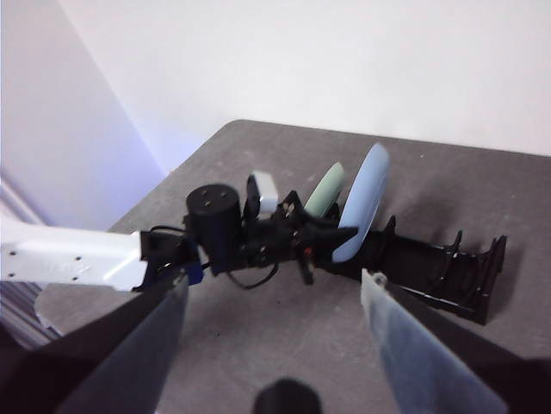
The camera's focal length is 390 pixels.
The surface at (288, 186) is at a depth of 93.8 cm.
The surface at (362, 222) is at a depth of 56.1 cm.
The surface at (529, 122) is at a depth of 76.6 cm.
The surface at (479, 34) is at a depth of 70.8 cm.
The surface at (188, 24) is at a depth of 108.7 cm.
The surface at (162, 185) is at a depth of 107.6 cm.
